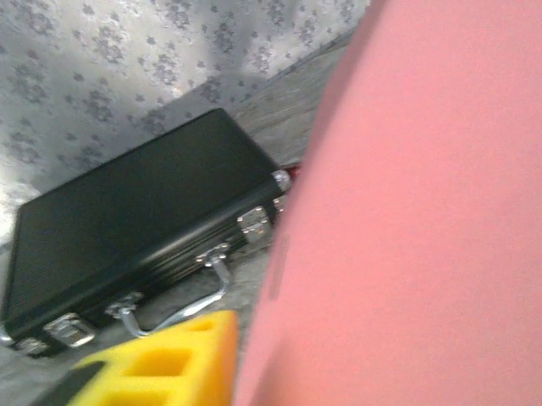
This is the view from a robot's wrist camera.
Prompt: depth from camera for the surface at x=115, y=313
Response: About 0.310 metres

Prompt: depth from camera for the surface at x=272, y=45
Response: About 0.619 metres

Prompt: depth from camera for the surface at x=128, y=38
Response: About 0.474 metres

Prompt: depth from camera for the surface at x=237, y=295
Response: About 0.321 metres

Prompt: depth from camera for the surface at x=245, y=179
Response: About 0.335 metres

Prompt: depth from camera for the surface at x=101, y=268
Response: About 0.302 metres

